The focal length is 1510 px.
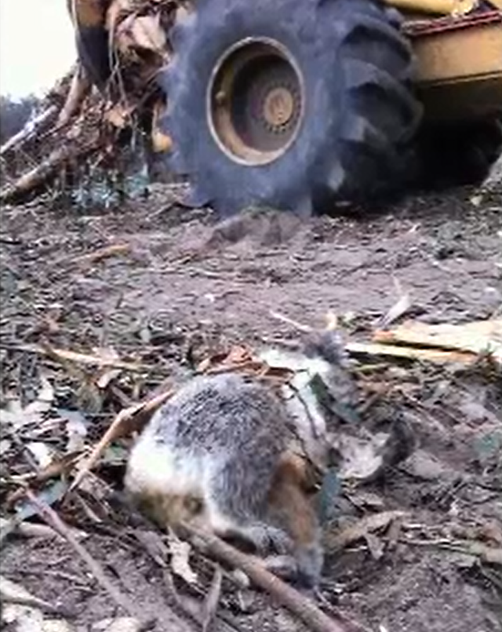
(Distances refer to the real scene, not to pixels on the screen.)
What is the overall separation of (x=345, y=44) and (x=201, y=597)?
2422 mm

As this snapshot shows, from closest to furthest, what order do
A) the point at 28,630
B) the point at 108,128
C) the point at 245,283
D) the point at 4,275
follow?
1. the point at 28,630
2. the point at 4,275
3. the point at 245,283
4. the point at 108,128

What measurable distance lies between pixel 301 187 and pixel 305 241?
0.31 meters

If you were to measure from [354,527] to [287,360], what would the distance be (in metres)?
0.38

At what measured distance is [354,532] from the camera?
1.62 meters

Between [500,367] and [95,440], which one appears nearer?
[95,440]

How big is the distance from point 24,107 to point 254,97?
2189 mm

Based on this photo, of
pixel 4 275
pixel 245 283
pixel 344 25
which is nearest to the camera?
pixel 4 275

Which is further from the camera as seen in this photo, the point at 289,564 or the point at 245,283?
the point at 245,283

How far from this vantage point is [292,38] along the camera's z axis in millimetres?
3777

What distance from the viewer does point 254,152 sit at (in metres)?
4.00

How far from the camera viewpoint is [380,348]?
2244mm

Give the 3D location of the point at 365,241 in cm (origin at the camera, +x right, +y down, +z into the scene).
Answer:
(26, -17, 345)

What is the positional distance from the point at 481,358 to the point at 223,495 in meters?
0.83

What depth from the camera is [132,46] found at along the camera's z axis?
4488 millimetres

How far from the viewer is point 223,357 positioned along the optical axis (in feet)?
6.31

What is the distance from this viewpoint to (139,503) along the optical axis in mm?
1502

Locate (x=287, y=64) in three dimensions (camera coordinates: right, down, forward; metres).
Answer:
(0.09, -0.64, 3.88)

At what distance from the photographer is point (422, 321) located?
8.31ft

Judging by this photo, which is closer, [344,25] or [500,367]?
[500,367]

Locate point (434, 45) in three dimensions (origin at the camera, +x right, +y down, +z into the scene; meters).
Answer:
(0.45, -0.67, 3.72)

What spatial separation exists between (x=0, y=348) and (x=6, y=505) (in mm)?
271

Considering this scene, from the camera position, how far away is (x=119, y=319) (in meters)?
2.22
